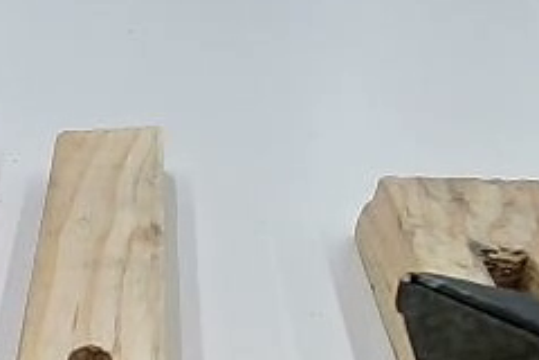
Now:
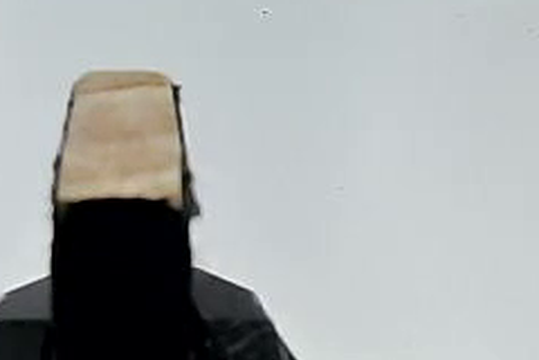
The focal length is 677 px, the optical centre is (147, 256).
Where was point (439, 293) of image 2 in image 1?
[196, 101]
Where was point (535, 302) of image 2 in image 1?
[278, 105]
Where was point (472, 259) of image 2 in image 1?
[233, 78]
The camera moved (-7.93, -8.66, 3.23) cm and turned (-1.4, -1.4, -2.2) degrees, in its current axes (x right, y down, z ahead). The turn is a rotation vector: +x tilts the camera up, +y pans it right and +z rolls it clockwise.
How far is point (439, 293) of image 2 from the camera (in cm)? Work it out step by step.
Match in image 1: (196, 101)
Lens distortion: small
Corrected for the turn = (196, 101) rotated by (1.4, 1.4, 2.2) degrees = (219, 85)
Parallax in x = 219 − 439 = -220 px
Pixels from centre = 219 − 147 = 72 px
Depth = (focal length × move right − pixels from centre × move ahead) / parallax = (677 × (-7.93) − 72 × 3.23) / (-220) = (-5368.61 − 232.56) / (-220) = -5601.17 / (-220) = 25.5 cm
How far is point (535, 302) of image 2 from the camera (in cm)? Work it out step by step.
Match in image 1: (278, 105)
Lens distortion: small
Corrected for the turn = (278, 105) rotated by (1.4, 1.4, 2.2) degrees = (302, 92)
Parallax in x = 302 − 535 = -233 px
Pixels from centre = 302 − 147 = 155 px
Depth = (focal length × move right − pixels from centre × move ahead) / parallax = (677 × (-7.93) − 155 × 3.23) / (-233) = (-5368.61 − 500.65) / (-233) = -5869.26 / (-233) = 25.2 cm
